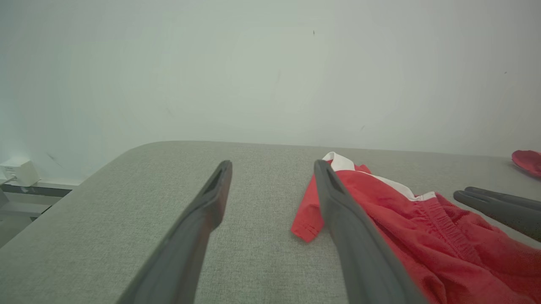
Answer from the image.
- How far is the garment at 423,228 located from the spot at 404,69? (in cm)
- 50.2 cm
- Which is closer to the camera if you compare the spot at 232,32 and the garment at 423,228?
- The garment at 423,228
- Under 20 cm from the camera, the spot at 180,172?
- No
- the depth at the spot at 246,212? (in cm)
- 26.7 cm
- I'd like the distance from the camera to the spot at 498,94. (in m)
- 0.566 m
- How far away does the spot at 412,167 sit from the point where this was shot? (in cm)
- 39.0 cm
